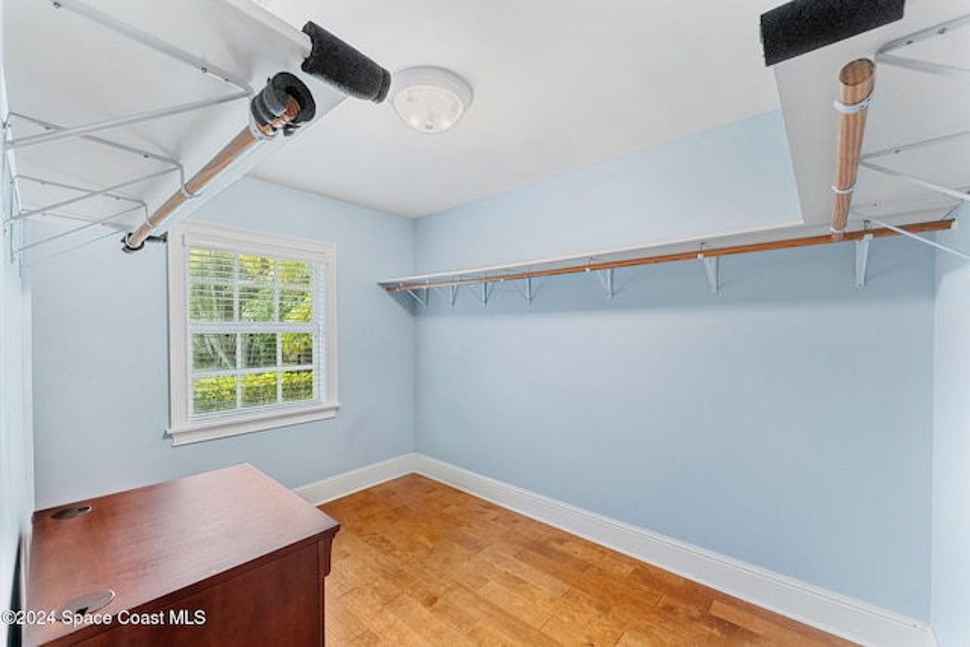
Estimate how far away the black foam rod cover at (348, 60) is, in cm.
62.4
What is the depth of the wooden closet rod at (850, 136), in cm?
66.2
